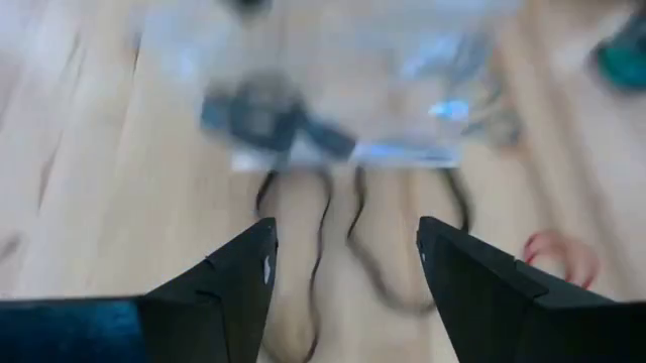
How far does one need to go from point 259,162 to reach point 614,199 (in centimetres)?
29.6

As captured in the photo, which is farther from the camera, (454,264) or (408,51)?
(408,51)

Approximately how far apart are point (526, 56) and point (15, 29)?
1.544ft

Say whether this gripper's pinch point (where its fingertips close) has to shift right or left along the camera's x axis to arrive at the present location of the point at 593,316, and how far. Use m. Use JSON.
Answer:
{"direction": "right", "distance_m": 0.029}

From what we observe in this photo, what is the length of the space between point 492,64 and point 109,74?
13.72 inches

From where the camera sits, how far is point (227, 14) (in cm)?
30.9

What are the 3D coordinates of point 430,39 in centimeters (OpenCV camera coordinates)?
(10.7, -13.8, 32.1)

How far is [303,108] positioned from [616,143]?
0.29m

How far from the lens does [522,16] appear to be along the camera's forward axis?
1.137 feet

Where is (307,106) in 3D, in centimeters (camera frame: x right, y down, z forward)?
(-1.3, -6.3, 27.9)

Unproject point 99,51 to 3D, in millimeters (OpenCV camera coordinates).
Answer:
(-193, -111, 280)

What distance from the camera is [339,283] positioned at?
226 mm

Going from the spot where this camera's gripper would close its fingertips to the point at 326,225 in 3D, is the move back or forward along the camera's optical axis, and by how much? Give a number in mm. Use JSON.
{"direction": "forward", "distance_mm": 132}

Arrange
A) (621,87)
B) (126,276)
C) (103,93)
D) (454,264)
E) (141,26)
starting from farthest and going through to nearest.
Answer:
(621,87), (141,26), (103,93), (126,276), (454,264)

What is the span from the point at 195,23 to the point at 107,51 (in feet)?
0.26

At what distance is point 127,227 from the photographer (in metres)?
0.23

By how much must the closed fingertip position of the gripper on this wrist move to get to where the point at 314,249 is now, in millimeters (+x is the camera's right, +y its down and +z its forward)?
(-16, 31, 125)

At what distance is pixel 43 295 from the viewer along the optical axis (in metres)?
0.21

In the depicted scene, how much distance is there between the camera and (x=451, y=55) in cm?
31.6

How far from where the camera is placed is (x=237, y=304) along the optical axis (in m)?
0.07

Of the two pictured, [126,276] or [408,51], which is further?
[408,51]

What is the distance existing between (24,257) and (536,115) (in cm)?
41.7

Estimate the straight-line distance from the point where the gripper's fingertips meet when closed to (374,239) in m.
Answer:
0.14

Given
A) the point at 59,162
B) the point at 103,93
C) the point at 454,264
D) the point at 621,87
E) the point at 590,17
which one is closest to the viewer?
the point at 454,264

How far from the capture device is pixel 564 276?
243 millimetres

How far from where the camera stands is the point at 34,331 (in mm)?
35

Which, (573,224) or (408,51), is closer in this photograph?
(573,224)
